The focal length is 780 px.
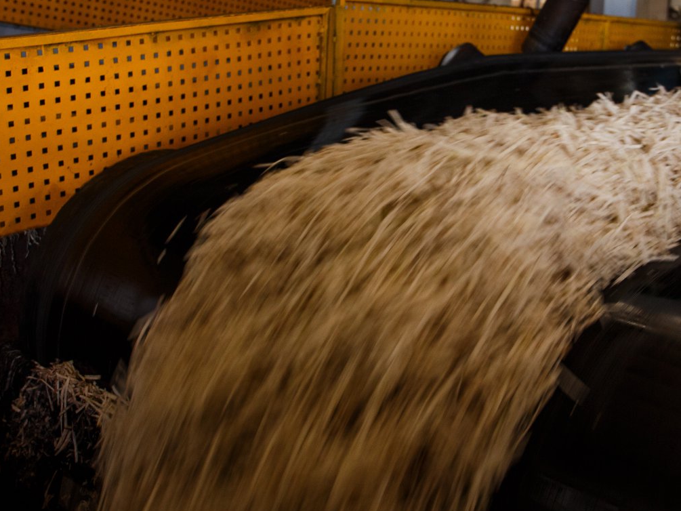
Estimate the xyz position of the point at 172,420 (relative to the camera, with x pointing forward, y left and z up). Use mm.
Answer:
(1428, 283, -281)

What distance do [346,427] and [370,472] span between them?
86mm

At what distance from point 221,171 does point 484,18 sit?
2351 millimetres

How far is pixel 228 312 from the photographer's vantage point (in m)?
1.51

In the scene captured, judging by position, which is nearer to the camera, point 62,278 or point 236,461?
point 236,461

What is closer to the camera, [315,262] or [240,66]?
[315,262]

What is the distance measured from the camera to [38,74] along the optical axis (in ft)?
7.50

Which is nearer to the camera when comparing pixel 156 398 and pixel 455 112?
pixel 156 398

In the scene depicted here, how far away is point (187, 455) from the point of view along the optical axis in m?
1.37

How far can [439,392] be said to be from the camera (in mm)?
1233

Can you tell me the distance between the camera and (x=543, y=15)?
396 centimetres

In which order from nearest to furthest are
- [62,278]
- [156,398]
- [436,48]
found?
[156,398], [62,278], [436,48]

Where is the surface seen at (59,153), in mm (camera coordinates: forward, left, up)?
(2401, 809, 304)

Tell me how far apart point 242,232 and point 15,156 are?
3.26 feet

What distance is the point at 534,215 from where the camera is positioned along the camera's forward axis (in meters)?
1.46

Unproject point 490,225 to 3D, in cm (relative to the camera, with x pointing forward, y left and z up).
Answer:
(143, -28, 6)

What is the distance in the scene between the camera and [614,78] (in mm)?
3134

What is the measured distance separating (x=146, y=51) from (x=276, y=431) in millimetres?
1594

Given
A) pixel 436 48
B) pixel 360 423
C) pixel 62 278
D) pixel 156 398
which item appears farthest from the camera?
pixel 436 48

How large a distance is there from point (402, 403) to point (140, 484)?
482 mm

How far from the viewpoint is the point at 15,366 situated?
2052 millimetres

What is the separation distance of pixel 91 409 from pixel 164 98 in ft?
3.77

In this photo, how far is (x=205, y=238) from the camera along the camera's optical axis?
5.78 ft
